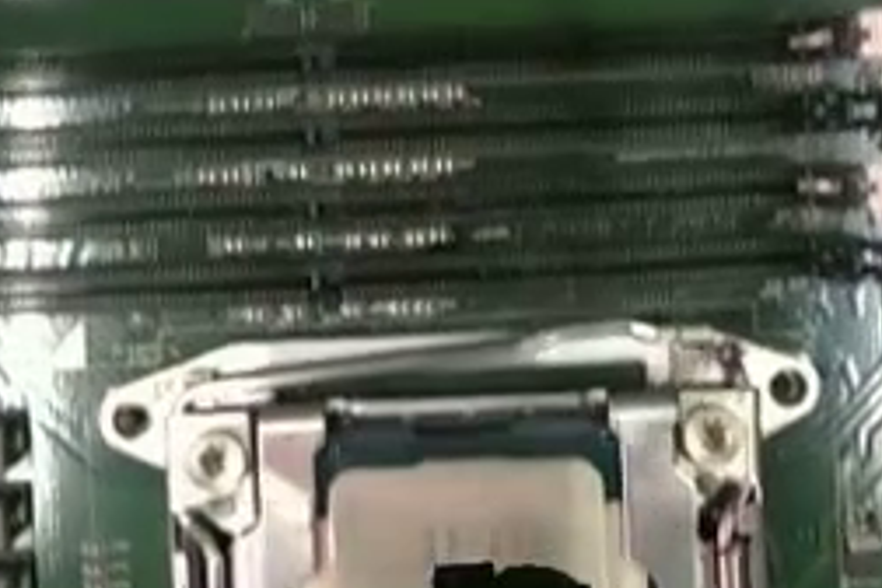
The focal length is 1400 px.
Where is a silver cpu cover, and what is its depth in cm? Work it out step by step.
Position in the image: (582, 449)
Opposite edges: (176, 542), (761, 542)
Apparent size = 761 - 176 = 585 px
Actual size: about 8.2 cm
Distance = focal length * actual size / apparent size = 1400 * 8.2 / 585 = 19.6 cm
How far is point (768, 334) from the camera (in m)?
0.201
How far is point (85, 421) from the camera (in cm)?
19.8
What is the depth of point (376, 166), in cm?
19.8
